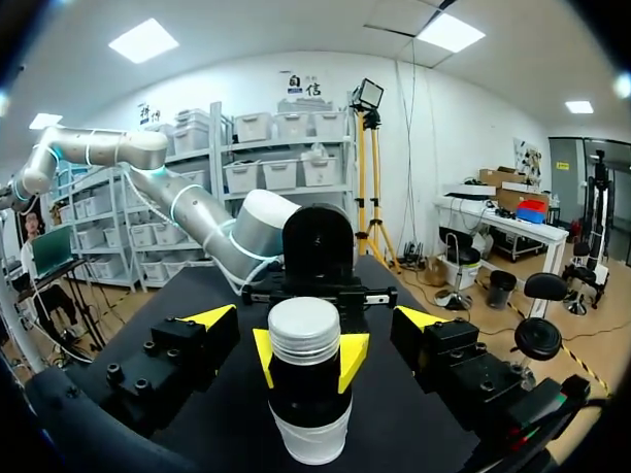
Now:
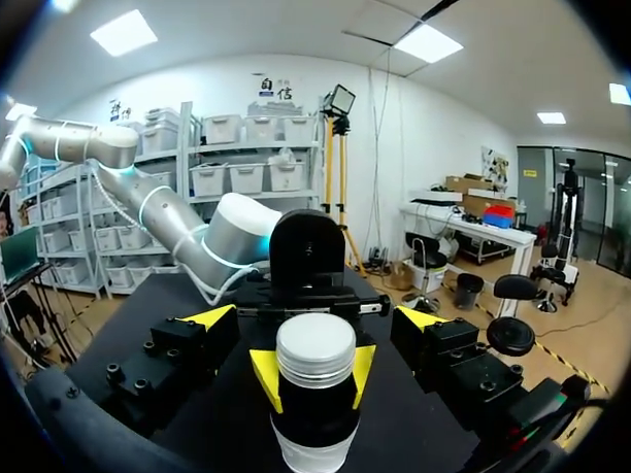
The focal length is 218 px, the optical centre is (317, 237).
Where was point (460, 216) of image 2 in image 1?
[493, 211]
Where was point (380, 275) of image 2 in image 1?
[415, 271]
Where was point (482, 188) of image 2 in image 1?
[515, 181]
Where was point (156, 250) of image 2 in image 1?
[191, 246]
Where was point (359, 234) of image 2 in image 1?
[394, 229]
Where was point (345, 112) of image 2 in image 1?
[375, 106]
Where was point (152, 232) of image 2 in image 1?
[184, 228]
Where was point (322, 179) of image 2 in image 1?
[355, 174]
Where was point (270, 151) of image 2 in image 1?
[303, 147]
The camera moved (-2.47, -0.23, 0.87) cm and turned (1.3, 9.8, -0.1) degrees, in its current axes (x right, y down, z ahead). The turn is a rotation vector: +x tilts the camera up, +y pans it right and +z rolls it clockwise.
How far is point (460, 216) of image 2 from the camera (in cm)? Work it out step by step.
Match in image 1: (493, 211)
Lens distortion: too large to triangulate
Estimated depth ~ 160.4 cm
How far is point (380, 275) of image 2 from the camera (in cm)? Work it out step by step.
Match in image 1: (415, 271)
Lens distortion: too large to triangulate
Estimated depth ~ 226.9 cm
